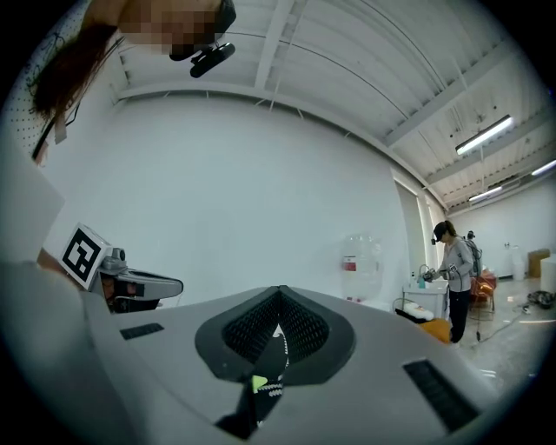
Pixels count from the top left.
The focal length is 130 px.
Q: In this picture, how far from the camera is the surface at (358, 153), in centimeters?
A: Around 143.3 centimeters.
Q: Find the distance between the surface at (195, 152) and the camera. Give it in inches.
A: Roughly 33.1 inches from the viewpoint.
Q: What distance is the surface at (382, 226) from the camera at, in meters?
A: Maybe 1.215 meters.
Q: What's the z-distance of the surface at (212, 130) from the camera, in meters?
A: Somewhere near 0.927 meters.
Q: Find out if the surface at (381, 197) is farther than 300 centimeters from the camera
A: No.
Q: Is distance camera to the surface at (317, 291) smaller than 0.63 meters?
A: No.
